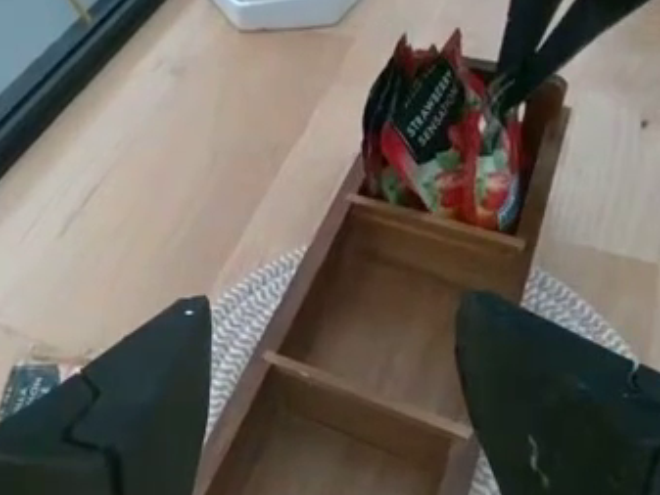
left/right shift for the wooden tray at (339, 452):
right 0.6 inches
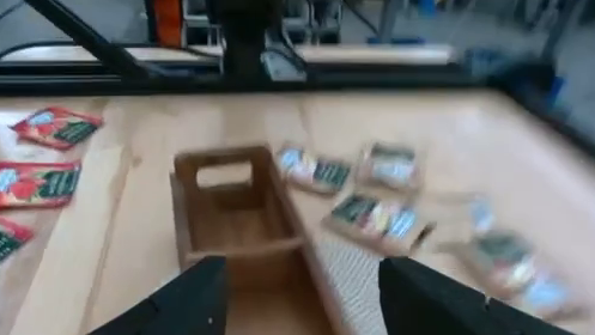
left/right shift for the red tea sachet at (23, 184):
left 9.1 inches
